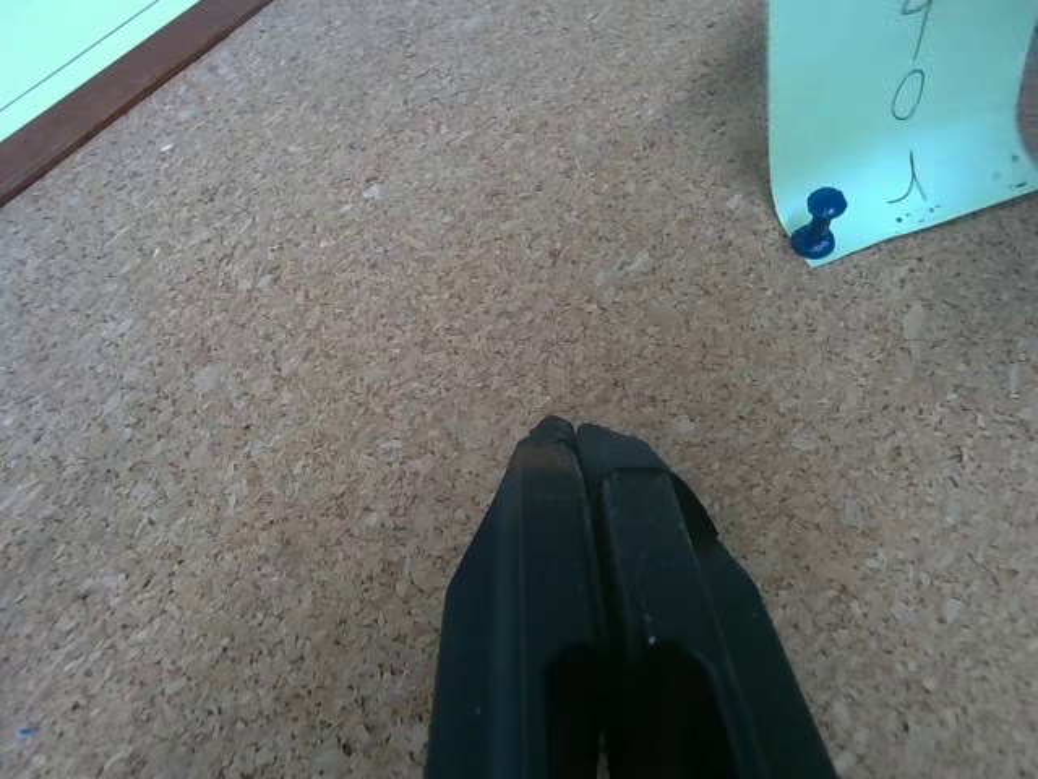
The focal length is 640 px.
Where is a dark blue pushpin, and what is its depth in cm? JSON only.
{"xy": [813, 239], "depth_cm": 12.1}
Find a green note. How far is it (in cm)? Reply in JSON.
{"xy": [892, 93], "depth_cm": 12.1}
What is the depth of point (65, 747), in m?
0.092
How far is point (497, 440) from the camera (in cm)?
11.0
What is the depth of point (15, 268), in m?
0.142
